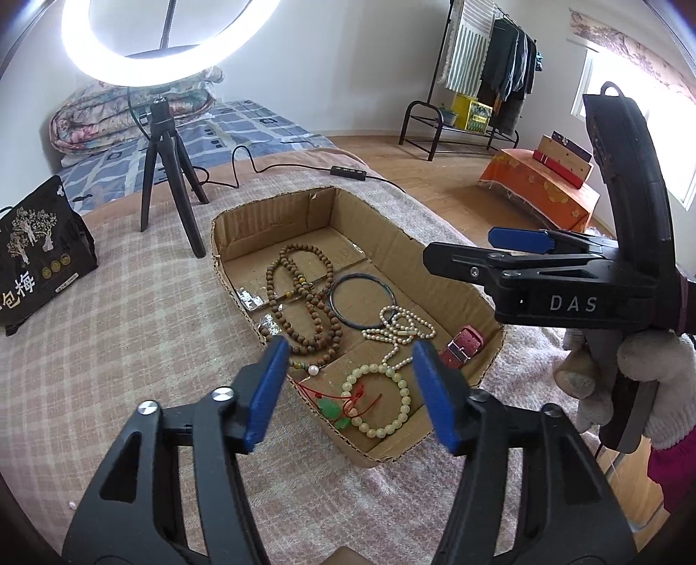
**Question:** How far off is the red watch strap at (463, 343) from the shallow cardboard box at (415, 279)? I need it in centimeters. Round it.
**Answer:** The actual distance between the shallow cardboard box at (415, 279) and the red watch strap at (463, 343) is close to 11 cm.

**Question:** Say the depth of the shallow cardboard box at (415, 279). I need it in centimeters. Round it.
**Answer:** The camera is separated from the shallow cardboard box at (415, 279) by 27 cm.

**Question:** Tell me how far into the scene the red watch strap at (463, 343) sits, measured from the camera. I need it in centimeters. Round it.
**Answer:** Relative to the camera, the red watch strap at (463, 343) sits at a depth of 18 cm.

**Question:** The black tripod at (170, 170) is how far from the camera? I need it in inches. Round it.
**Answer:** The distance between the lens and the black tripod at (170, 170) is 10 in.

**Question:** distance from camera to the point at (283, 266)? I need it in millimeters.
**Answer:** Along the camera's viewing axis, the point at (283, 266) is 279 mm out.

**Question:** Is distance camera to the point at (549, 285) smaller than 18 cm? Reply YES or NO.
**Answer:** YES

